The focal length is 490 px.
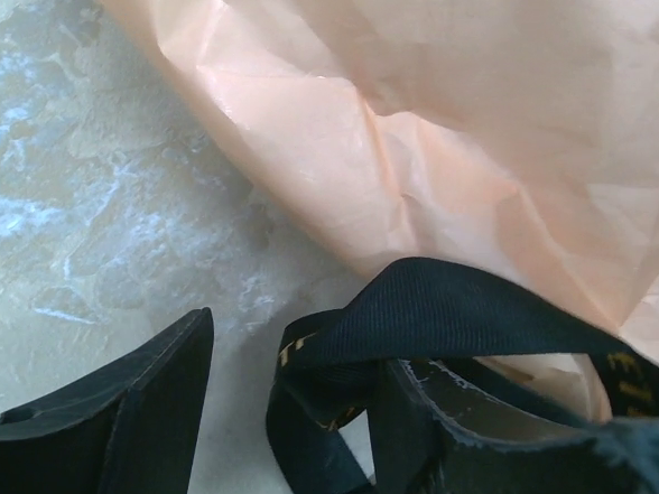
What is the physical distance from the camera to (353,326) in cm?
11.2

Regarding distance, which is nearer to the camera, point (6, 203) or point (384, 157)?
point (384, 157)

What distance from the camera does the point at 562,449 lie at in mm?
41

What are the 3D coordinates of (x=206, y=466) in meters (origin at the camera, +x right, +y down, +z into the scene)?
(-0.043, 0.076, 0.166)

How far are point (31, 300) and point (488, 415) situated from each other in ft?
0.502

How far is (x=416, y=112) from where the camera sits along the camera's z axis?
129mm

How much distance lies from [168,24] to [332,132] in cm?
4.7

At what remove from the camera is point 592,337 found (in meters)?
0.113

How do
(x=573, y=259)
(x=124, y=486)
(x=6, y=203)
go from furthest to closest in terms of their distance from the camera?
(x=6, y=203) → (x=573, y=259) → (x=124, y=486)

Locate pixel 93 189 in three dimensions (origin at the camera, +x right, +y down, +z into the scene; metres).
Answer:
(-0.086, -0.021, 0.171)

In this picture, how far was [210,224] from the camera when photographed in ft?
0.591

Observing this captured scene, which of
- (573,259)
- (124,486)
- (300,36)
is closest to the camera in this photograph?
(124,486)

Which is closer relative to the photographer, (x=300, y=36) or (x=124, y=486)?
(x=124, y=486)

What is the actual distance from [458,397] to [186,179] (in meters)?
0.134

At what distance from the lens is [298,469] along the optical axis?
0.171 m

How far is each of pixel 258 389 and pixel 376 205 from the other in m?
0.087

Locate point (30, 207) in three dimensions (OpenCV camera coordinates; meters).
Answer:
(-0.105, -0.014, 0.165)

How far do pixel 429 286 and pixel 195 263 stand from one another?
0.095 meters

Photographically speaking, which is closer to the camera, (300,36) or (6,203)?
(300,36)

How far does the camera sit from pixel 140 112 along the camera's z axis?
0.180 metres

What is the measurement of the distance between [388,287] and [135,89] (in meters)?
0.130

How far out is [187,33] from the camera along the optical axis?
11.2cm

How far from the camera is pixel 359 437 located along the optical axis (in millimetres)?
181
